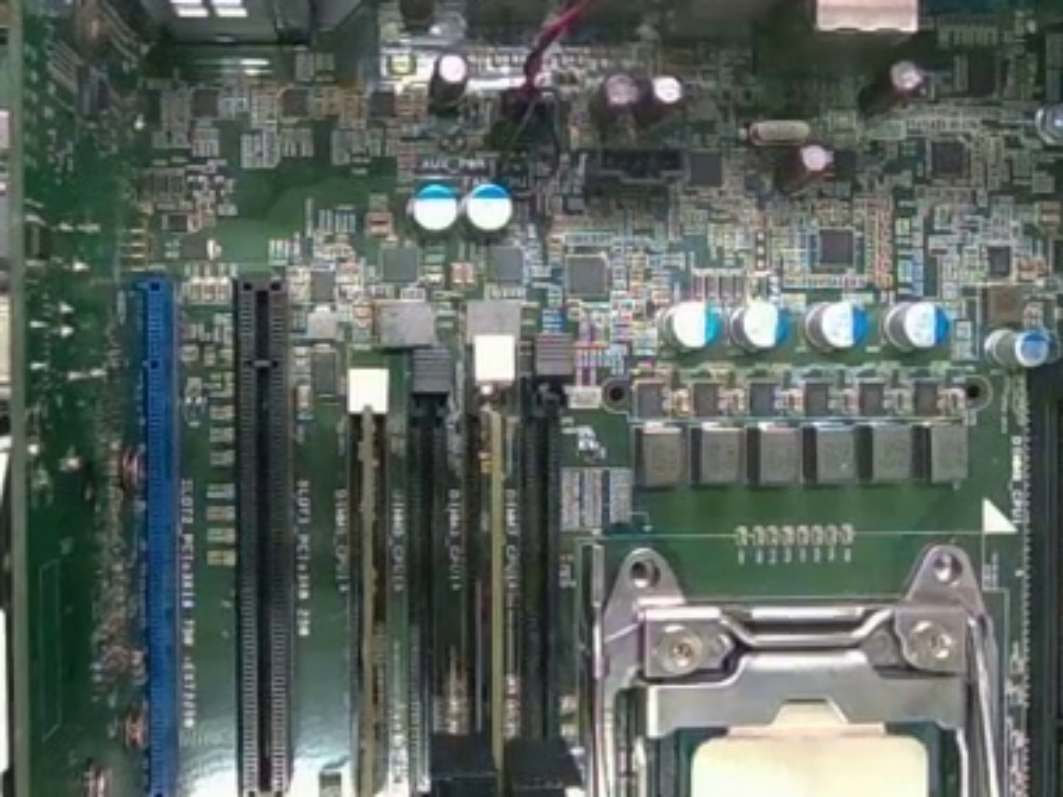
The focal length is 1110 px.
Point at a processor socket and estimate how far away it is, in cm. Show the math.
Pixel: (809, 795)
Edges: (593, 744), (999, 740)
Apparent size = √((999 - 593)² + (744 - 740)²) = 406 px
True size ≈ 7.3 cm
Depth = focal length × true size / apparent size = 1110 × 7.3 / 406 = 20.0 cm
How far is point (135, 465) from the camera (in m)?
0.176
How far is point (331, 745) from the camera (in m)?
0.198
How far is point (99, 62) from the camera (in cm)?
15.6
